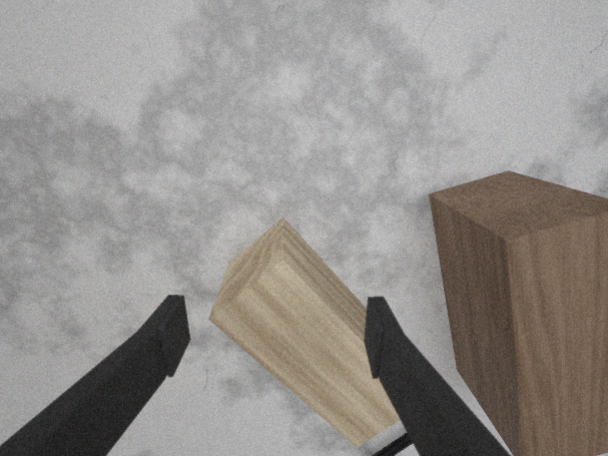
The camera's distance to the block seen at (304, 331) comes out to 5.6 inches.
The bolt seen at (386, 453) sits 9.3 inches from the camera.
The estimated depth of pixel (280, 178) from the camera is 6.9 inches.
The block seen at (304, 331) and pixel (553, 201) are 4.5 inches apart.
